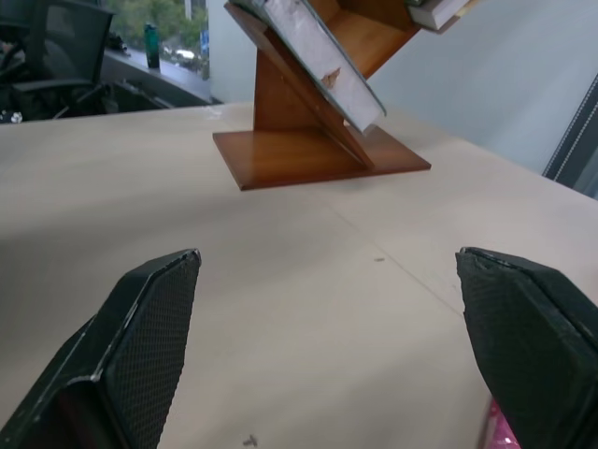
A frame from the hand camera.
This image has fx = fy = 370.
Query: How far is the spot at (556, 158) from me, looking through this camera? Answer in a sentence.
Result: I'd estimate 757 millimeters.
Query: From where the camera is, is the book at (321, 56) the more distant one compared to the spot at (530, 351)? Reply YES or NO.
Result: YES.
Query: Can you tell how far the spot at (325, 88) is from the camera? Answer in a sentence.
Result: I'd estimate 371 millimeters.
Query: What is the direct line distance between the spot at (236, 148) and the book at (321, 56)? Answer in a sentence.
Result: That's roughly 189 millimeters.
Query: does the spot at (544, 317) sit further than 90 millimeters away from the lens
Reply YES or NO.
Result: NO.
